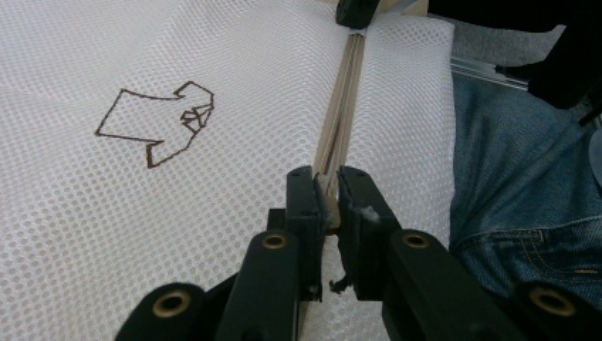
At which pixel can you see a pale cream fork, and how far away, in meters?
not in the image

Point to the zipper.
column 341, row 107

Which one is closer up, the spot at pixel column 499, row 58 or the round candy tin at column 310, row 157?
no round candy tin in view

